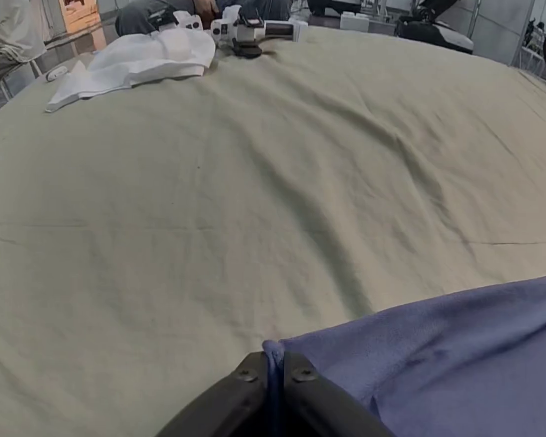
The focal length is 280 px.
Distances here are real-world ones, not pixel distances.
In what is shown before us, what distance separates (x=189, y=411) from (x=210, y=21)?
1.239m

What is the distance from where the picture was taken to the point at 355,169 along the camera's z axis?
0.866 feet

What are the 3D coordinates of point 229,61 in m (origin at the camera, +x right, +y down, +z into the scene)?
(-0.081, -0.296, 0.482)

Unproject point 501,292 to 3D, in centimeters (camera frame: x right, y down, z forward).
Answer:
(16.2, 5.0, 15.4)

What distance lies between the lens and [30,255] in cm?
19.8

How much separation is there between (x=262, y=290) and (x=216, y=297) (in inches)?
1.21

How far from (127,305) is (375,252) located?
18.3 cm

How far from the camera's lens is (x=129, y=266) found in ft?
0.637

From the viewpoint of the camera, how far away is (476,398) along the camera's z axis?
0.121 meters

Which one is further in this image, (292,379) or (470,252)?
(470,252)

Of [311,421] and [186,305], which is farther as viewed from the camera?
[186,305]

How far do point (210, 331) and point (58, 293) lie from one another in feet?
0.431

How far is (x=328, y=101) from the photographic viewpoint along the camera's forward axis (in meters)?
0.360

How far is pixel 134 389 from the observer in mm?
136

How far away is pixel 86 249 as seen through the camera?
0.204 metres

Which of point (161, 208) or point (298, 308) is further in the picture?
point (161, 208)

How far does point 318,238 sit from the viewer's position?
21.0 cm

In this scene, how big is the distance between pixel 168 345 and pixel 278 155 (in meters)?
0.198

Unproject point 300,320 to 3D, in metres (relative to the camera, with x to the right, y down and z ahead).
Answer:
(0.017, 0.064, 0.169)

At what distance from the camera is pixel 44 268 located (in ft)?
0.624

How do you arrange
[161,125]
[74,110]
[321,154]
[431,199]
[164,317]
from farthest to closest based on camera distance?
[74,110], [161,125], [321,154], [431,199], [164,317]

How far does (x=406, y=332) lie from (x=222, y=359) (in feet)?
0.359

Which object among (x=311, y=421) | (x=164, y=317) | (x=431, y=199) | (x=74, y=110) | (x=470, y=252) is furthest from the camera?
(x=74, y=110)
